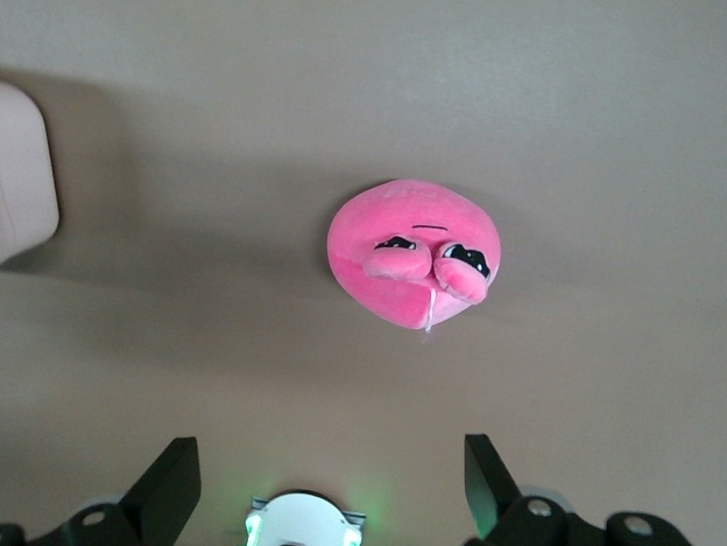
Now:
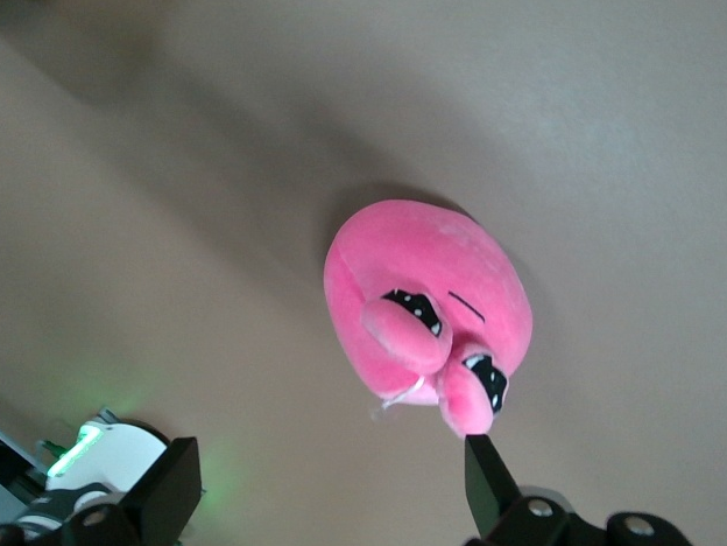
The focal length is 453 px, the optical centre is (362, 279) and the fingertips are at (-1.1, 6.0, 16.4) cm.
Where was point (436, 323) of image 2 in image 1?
[411, 244]
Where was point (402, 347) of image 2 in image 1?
[395, 266]
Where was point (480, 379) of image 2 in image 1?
[460, 259]
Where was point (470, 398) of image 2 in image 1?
[459, 272]
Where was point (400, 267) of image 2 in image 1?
[373, 233]
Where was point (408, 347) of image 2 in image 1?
[398, 264]
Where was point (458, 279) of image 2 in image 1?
[413, 215]
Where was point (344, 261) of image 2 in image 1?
[340, 256]
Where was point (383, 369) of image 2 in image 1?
[407, 303]
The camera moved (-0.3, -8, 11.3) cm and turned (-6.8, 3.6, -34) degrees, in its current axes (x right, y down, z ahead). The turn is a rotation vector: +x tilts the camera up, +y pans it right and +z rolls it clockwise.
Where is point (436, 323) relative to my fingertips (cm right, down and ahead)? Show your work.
In image 1: (411, 244)
Lens distortion: small
Corrected for the turn = (411, 244) rotated by (6.8, -3.6, 34) degrees = (411, 218)
Parallax in y = 218 - 323 = -105 px
Pixels from centre = 218 - 279 = -61 px
Depth = (focal length * move down - pixels from centre * move ahead) / parallax = (453 * (-8) - (-61) * 11.3) / (-105) = (-3624 - (-689.3)) / (-105) = -2934.7 / (-105) = 27.9 cm
Right of the camera = (x - centre x) * depth / focal length = (436 - 362) * 27.9 / 453 = 4.6 cm
Down from the camera = (y - centre y) * depth / focal length = (323 - 279) * 27.9 / 453 = 2.7 cm
From the fingertips = (right, down, depth) - fingertips = (4.6, 2.7, 27.9) - (-1.1, 6.0, 16.4) = (5.7, -3.3, 11.5) cm
Between the fingers? no
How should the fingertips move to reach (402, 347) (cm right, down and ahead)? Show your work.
In image 1: (395, 266)
Lens distortion: small
Corrected for the turn = (395, 266) rotated by (6.8, -3.6, 34) degrees = (385, 228)
Parallax in y = 228 - 347 = -119 px
Pixels from centre = 228 - 279 = -51 px
Depth = (focal length * move down - pixels from centre * move ahead) / parallax = (453 * (-8) - (-51) * 11.3) / (-119) = (-3624 - (-576.3)) / (-119) = -3047.7 / (-119) = 25.6 cm
Right of the camera = (x - centre x) * depth / focal length = (402 - 362) * 25.6 / 453 = 2.3 cm
Down from the camera = (y - centre y) * depth / focal length = (347 - 279) * 25.6 / 453 = 3.8 cm
From the fingertips = (right, down, depth) - fingertips = (2.3, 3.8, 25.6) - (-1.1, 6.0, 16.4) = (3.4, -2.2, 9.2) cm
Between the fingers? no
